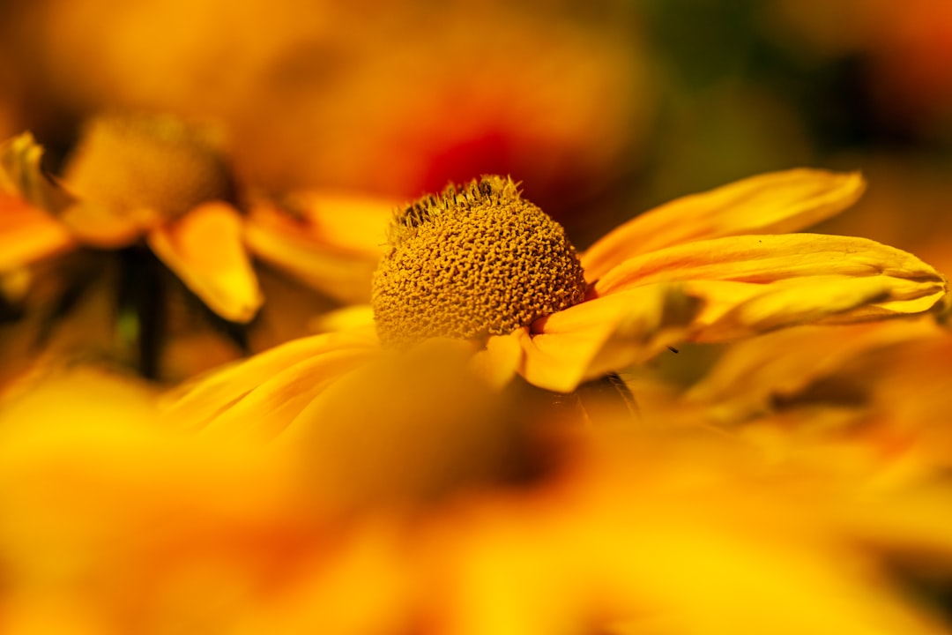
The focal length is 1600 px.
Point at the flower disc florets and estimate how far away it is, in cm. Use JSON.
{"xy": [473, 265], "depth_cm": 14.8}
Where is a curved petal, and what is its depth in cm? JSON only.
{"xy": [771, 263], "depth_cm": 14.0}
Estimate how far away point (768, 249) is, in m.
0.14
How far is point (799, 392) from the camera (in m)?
0.18
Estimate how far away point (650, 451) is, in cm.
14.4
